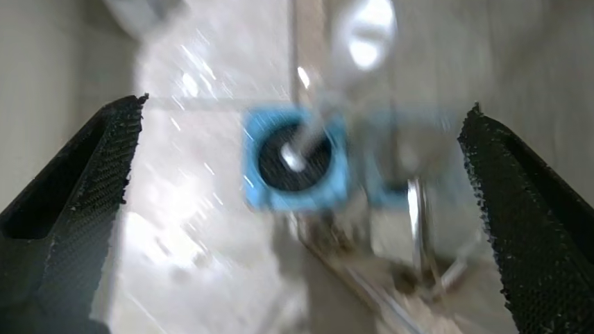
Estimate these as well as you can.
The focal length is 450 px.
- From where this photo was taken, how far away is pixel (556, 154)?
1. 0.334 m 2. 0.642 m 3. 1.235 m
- 2
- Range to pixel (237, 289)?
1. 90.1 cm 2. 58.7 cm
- 2
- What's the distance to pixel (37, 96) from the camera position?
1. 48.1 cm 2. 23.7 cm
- 1
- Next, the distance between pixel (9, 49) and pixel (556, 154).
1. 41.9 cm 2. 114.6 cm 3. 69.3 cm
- 3
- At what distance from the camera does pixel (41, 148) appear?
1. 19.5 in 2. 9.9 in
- 1
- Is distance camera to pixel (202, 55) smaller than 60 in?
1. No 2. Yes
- 2
